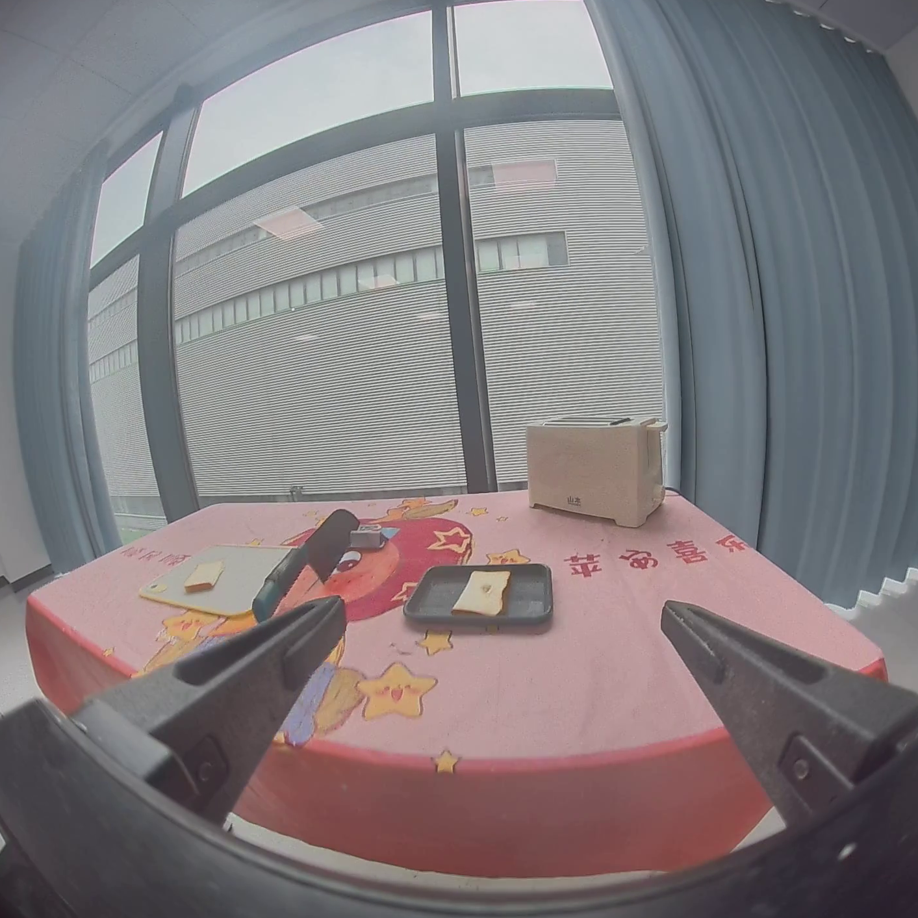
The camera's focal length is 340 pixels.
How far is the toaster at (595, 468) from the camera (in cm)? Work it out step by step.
Real size ≈ 16.4 cm
Edges: (595, 516), (596, 417)
Size in pixels = sqrt((596 - 595)^2 + (516 - 417)^2) = 99 px
Depth = focal length * real size / size in pixels = 340 * 16.4 / 99 = 56.3 cm
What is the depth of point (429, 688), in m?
0.239
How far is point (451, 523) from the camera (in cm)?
59.5
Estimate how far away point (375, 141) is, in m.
0.915
